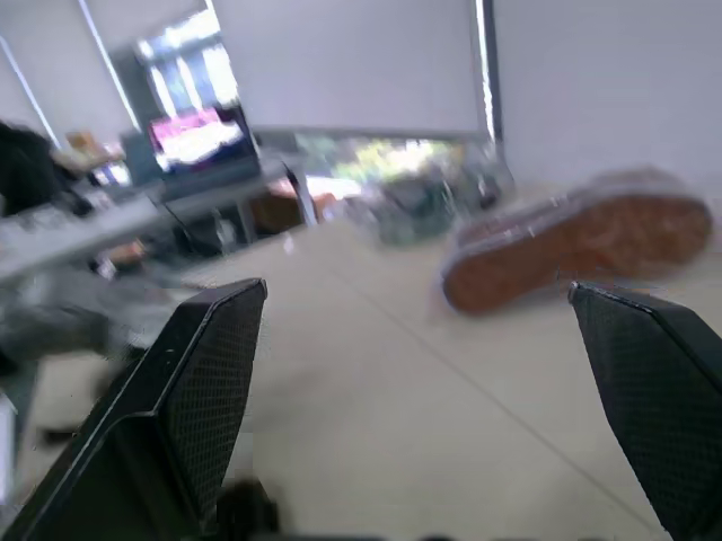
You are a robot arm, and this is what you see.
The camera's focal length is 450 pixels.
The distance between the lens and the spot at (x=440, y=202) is 26.6 inches.
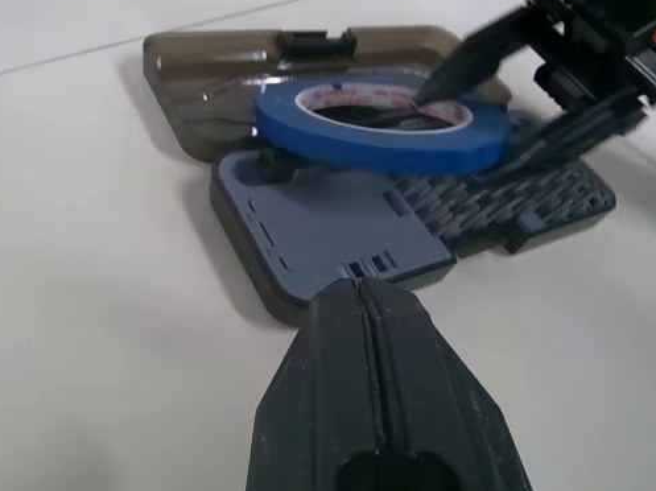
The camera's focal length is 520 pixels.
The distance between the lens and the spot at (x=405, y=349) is 2.8 inches.
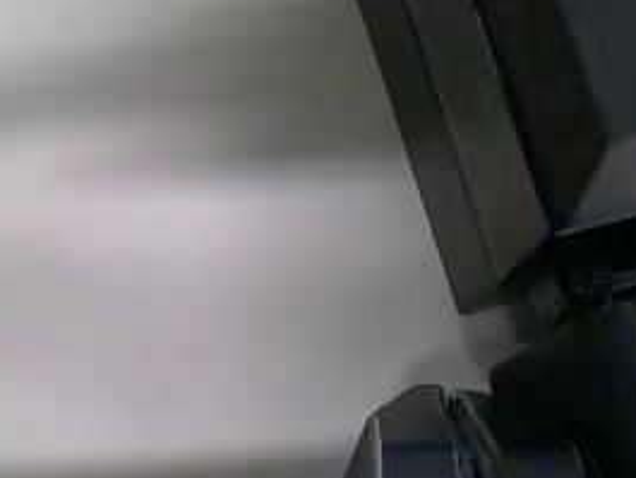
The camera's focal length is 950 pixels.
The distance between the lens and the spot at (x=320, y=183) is 4.4 inches.
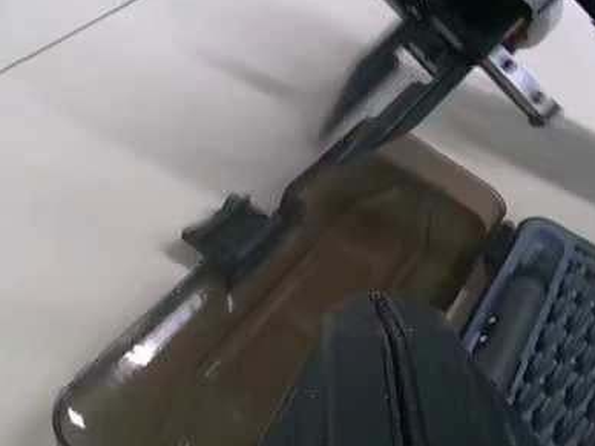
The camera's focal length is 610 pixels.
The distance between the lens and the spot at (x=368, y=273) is 9.5 inches.
